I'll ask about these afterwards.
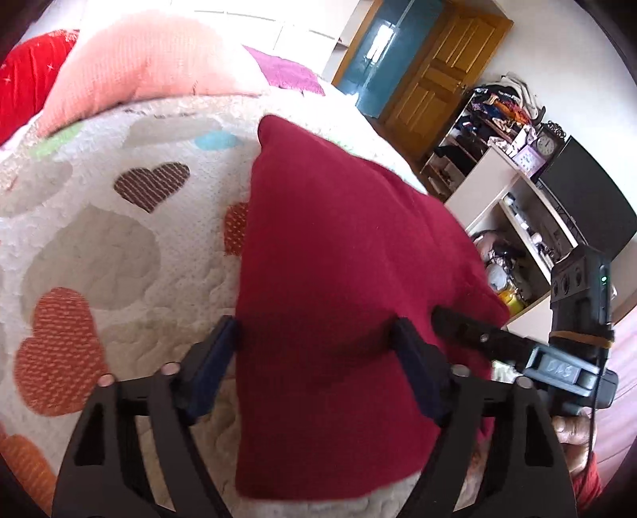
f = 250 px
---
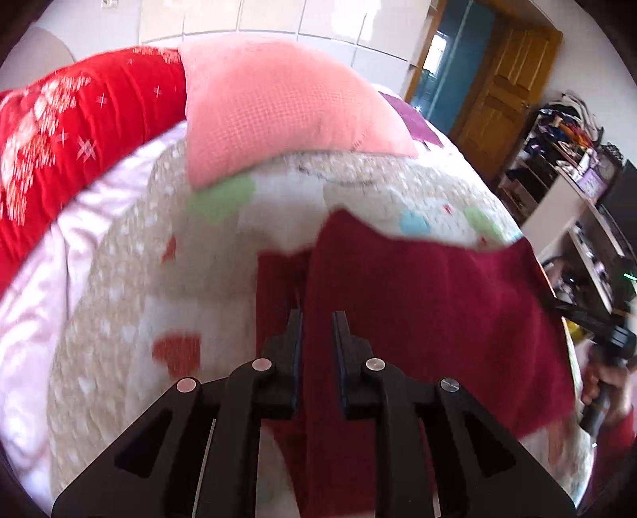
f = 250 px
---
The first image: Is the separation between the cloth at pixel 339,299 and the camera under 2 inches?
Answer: no
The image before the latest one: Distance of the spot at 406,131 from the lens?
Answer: 89.9 inches
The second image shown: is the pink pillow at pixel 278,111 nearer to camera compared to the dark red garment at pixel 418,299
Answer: no
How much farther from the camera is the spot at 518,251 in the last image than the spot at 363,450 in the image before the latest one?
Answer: 7.2 inches
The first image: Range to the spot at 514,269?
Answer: 43.8 inches
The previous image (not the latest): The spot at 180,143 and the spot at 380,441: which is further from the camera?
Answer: the spot at 180,143
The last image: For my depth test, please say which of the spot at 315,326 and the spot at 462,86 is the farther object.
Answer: the spot at 462,86
